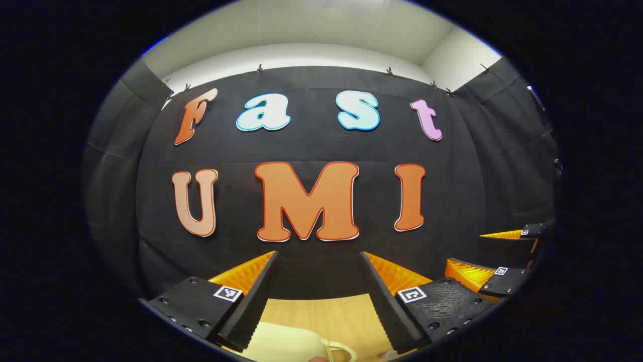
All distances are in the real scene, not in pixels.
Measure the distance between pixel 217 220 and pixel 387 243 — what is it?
657 mm

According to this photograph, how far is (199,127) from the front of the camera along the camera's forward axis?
0.513m

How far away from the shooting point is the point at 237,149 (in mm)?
516

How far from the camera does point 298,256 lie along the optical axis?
0.514 m

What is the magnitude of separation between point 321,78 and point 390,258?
0.916 metres

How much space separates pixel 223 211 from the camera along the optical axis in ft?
1.650

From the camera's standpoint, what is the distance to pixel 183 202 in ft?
1.578

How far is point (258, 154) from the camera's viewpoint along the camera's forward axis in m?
0.521

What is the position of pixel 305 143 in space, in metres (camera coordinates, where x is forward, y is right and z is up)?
(0.541, -0.055, 0.162)

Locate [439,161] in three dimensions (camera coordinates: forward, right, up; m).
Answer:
(0.581, 0.540, 0.119)

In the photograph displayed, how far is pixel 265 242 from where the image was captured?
0.512 metres

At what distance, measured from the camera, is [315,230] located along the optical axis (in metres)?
0.526

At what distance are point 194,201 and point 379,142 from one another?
781mm

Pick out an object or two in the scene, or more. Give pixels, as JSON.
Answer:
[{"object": "cream suitcase", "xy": [286, 345]}]

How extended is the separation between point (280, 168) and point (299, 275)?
44.8 cm
